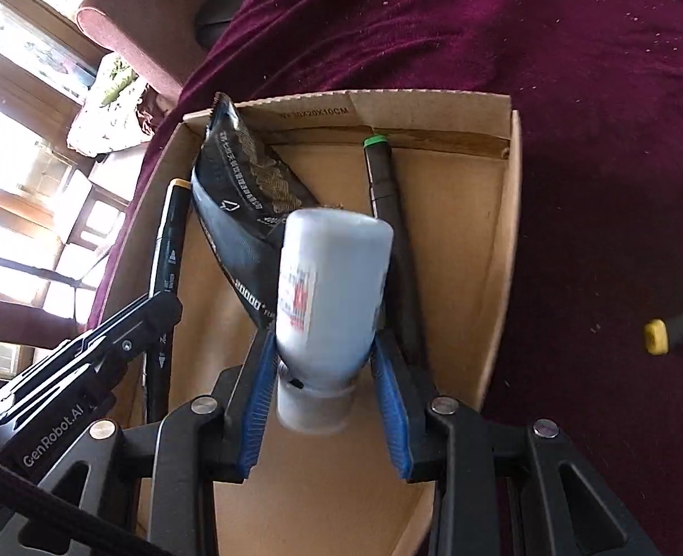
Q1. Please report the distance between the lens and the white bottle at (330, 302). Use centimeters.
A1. 10.1 cm

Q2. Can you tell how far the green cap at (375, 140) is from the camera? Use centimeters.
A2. 15.3 cm

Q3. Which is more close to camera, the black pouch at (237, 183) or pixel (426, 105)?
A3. pixel (426, 105)

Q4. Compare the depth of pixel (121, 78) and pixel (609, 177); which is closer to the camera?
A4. pixel (609, 177)

